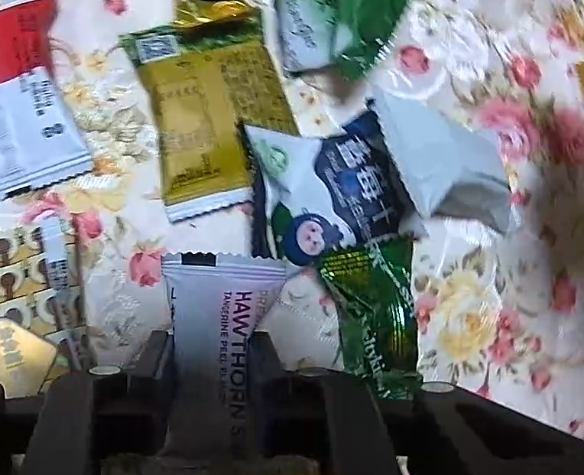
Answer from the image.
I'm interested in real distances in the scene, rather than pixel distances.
[INFO] range the spot at 296,69 to the spot at 429,126: 2.3 inches.
[INFO] distance camera to the spot at 296,69: 7.8 inches.
[INFO] the spot at 43,217 camera distance: 6.8 inches.
[INFO] straight-line distance the spot at 179,28 to the spot at 105,261: 3.2 inches.
[INFO] measured distance the spot at 43,217 to the spot at 215,218: 2.3 inches.
[INFO] the spot at 429,126 distance to camera: 6.5 inches.
